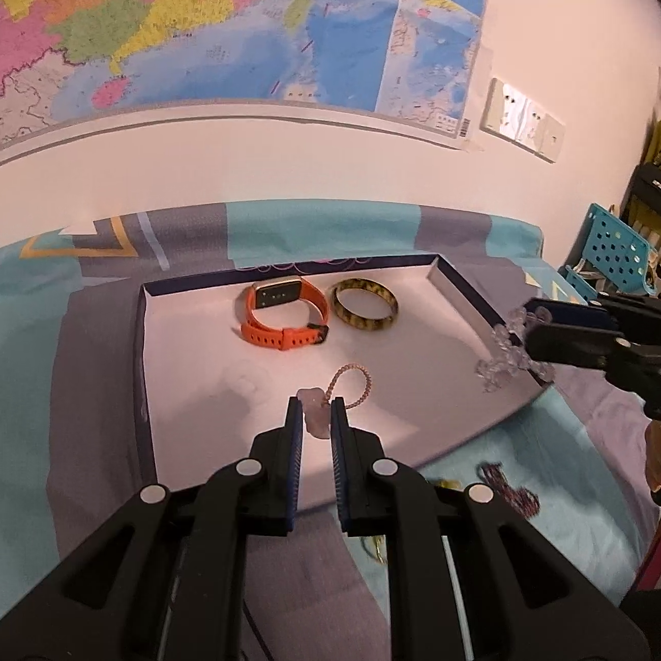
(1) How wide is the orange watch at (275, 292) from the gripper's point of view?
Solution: Just about 6.8 cm.
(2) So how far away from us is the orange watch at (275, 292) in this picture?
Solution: That's 25.1 cm.
